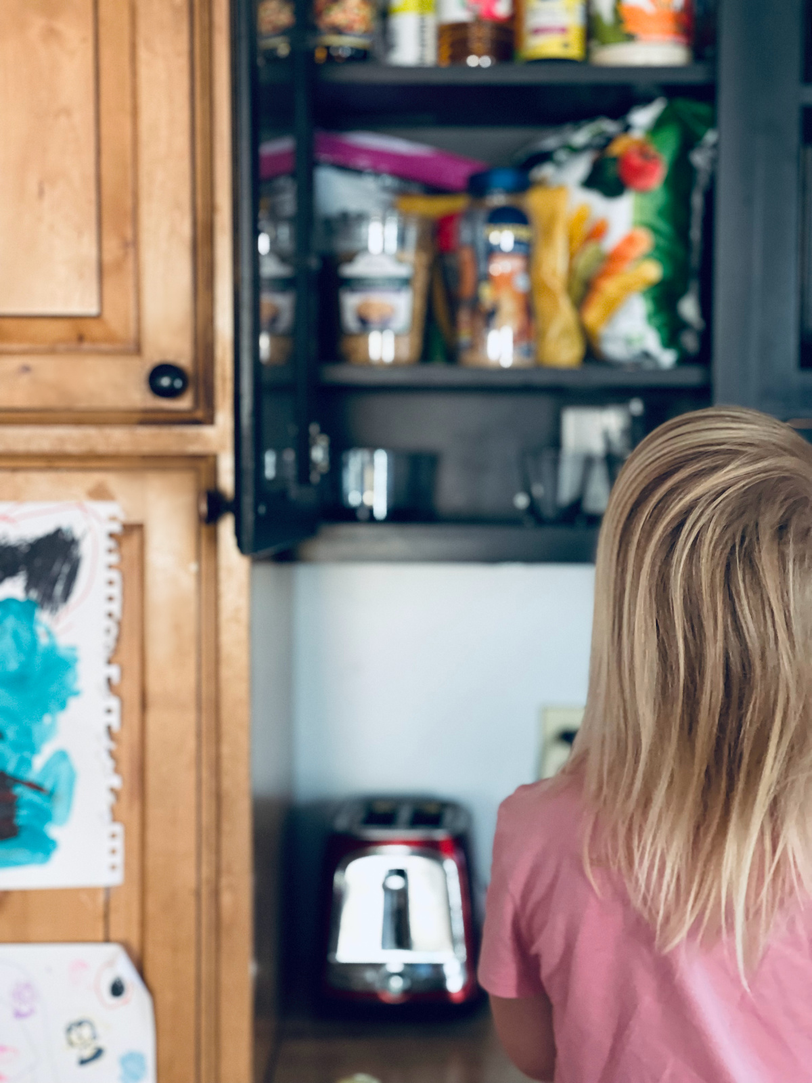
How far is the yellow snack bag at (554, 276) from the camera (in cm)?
124.0
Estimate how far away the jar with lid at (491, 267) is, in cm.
122.9
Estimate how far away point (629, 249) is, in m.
1.216
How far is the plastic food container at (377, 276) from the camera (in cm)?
123.3
